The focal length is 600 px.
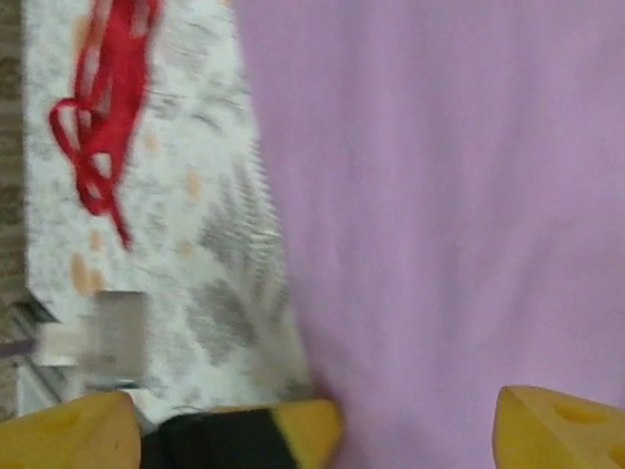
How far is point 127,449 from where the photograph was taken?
0.092 m

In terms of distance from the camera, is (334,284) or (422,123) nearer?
(422,123)

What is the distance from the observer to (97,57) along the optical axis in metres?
0.417

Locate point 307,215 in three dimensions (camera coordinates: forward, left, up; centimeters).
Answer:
(29.3, 0.3, 1.0)

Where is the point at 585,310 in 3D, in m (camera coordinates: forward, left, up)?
(0.196, -0.089, -0.024)

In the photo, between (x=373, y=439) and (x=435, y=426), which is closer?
(x=435, y=426)

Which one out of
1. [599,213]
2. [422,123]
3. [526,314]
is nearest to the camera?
[599,213]

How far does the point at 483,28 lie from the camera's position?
0.207 m

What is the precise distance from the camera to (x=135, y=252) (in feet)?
1.448

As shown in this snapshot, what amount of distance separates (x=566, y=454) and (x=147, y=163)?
14.77 inches

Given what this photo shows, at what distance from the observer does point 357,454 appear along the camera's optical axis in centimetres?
28.4

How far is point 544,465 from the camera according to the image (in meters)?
0.078

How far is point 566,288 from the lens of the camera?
19.9 centimetres

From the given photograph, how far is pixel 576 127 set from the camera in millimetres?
189

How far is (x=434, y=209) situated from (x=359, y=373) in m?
0.090

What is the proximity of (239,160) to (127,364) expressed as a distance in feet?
0.406

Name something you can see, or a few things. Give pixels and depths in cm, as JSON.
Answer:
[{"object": "ribbon", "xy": [107, 83], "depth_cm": 41.3}, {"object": "paper", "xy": [504, 83], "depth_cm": 20.5}]

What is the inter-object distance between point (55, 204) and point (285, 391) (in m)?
0.343
